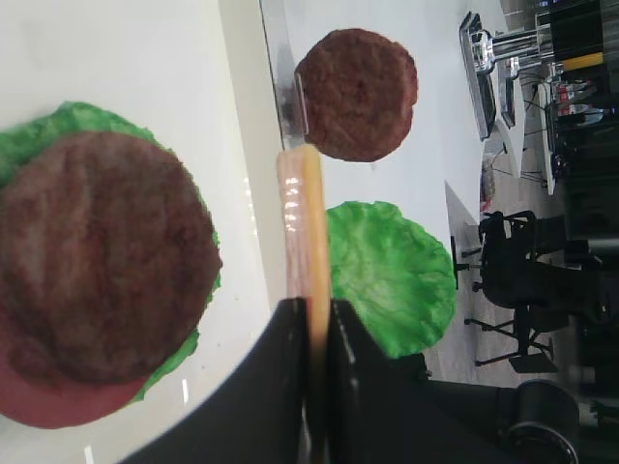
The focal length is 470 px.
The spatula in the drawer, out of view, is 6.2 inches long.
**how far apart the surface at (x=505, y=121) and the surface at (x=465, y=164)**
about 589mm

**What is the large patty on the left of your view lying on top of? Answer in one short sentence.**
The large patty is lying on top of green lettuce, with a red slice also showing beneath it.

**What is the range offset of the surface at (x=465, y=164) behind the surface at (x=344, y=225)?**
about 681mm

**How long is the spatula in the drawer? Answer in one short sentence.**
The spatula in the drawer is 6.2 inches long.

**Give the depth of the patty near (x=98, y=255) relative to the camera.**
about 158mm

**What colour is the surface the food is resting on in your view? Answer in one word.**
White

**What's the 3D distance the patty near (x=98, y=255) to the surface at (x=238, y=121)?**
about 152mm

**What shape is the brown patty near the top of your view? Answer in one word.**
Round

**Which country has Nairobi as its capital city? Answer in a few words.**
Kenya, in East Africa

